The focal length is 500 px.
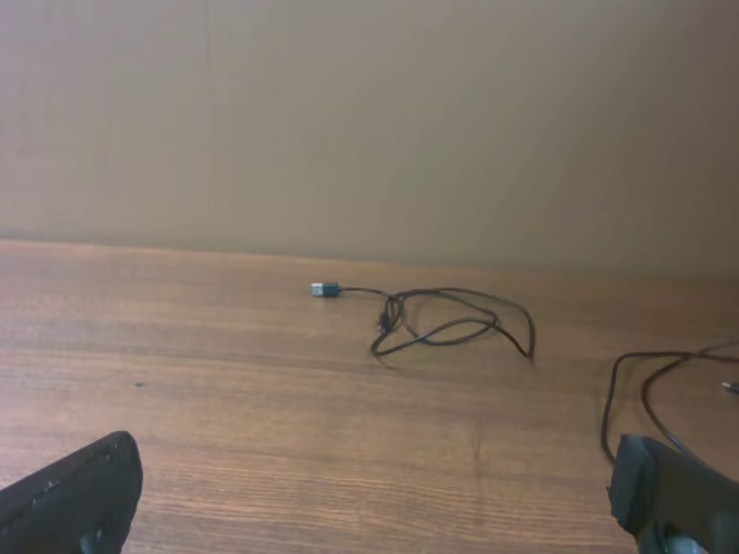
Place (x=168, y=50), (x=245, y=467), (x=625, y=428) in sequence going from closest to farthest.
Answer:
(x=245, y=467) < (x=625, y=428) < (x=168, y=50)

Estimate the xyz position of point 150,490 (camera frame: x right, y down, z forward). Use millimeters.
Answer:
(-135, 132, 311)

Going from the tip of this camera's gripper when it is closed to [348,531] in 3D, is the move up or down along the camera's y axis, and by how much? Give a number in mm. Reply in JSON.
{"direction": "down", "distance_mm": 113}

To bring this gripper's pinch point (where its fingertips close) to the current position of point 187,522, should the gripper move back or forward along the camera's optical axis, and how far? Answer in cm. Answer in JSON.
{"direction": "forward", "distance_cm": 19.7}

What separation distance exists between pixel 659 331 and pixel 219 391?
0.432 metres

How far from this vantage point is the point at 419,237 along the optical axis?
2.078ft

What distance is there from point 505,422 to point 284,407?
0.555ft

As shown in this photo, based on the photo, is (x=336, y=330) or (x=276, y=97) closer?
(x=336, y=330)

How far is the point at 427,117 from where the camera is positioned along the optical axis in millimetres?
570

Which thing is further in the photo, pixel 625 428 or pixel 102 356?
pixel 102 356

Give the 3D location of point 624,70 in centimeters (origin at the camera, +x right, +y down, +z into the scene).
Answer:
(27.9, -22.7, 53.3)

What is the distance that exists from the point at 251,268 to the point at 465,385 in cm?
30.7

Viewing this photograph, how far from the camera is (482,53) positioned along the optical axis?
0.536 meters

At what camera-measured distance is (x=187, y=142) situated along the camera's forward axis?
602mm

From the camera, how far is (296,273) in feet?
1.962

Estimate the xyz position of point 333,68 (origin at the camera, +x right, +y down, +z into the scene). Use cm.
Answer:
(-4.0, -23.2, 55.4)

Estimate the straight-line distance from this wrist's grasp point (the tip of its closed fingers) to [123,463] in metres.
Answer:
0.047

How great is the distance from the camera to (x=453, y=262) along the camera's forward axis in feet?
2.118

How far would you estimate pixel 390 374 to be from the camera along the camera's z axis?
1.395 feet

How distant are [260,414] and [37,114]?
0.487 m

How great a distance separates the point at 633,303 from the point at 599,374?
6.40 inches

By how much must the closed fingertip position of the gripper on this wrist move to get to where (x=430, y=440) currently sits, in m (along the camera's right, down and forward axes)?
(0.041, 0.083, 0.262)

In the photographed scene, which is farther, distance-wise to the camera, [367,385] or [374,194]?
[374,194]

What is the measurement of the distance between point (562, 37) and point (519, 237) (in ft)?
0.756

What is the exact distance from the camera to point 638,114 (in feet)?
1.810

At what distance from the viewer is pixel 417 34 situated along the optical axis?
1.748 feet

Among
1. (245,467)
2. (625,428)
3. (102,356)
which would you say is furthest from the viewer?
(102,356)
